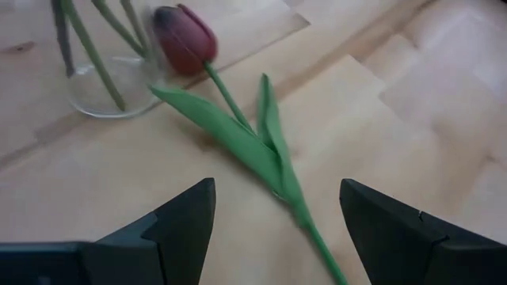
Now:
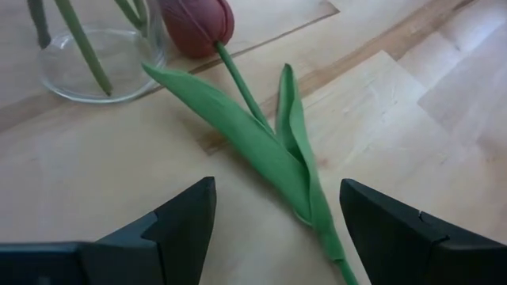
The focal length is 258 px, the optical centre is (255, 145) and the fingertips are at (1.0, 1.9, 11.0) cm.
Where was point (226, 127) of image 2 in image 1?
[216, 131]
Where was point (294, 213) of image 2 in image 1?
[271, 191]
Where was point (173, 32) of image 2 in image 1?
[169, 56]
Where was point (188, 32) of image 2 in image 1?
[181, 56]
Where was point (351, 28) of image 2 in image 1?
[321, 36]
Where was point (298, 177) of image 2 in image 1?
[273, 165]
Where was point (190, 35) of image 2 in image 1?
[183, 58]
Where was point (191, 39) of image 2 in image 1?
[184, 61]
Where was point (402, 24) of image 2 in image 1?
[367, 28]
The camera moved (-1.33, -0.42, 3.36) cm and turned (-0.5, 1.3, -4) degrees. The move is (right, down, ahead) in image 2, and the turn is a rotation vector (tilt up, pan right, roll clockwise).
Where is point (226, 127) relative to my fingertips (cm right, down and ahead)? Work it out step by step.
In image 1: (216, 131)
Lens distortion: small
With the camera's turn undone = (216, 131) rotated by (0.5, -1.3, 4) degrees = (211, 126)
Shift in x = 211 - 226 = -15 px
Pixels from centre = 211 - 255 = -44 px
Depth = (focal length * move right - pixels from centre * move ahead) / shift = (258 * (-1.33) - (-44) * 3.36) / (-15) = (-343.14 - (-147.84)) / (-15) = -195.3 / (-15) = 13.0 cm
Right of the camera = (x - centre x) * depth / focal length = (226 - 255) * 13.0 / 258 = -1.5 cm
Down from the camera = (y - centre y) * depth / focal length = (127 - 145) * 13.0 / 258 = -0.9 cm
Offset = (right, down, depth) - fingertips = (-1.5, -0.9, 13.0) - (1.0, 1.9, 11.0) = (-2.5, -2.8, 2.0) cm
Between the fingers? no
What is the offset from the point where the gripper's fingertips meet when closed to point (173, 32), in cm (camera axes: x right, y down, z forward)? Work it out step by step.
In image 1: (169, 56)
Lens distortion: small
With the camera's turn undone = (169, 56) rotated by (0.5, -1.3, 4) degrees = (169, 47)
Shift in y = 47 - 32 = 15 px
Pixels from centre = 47 - 145 = -98 px
Depth = (focal length * move down - pixels from centre * move ahead) / shift = (258 * (-0.42) - (-98) * 3.36) / 15 = (-108.36 - (-329.28)) / 15 = 220.92 / 15 = 14.7 cm
Right of the camera = (x - centre x) * depth / focal length = (173 - 255) * 14.7 / 258 = -4.7 cm
Down from the camera = (y - centre y) * depth / focal length = (32 - 145) * 14.7 / 258 = -6.4 cm
Offset = (right, down, depth) - fingertips = (-4.7, -6.4, 14.7) - (1.0, 1.9, 11.0) = (-5.7, -8.3, 3.7) cm
Between the fingers? no
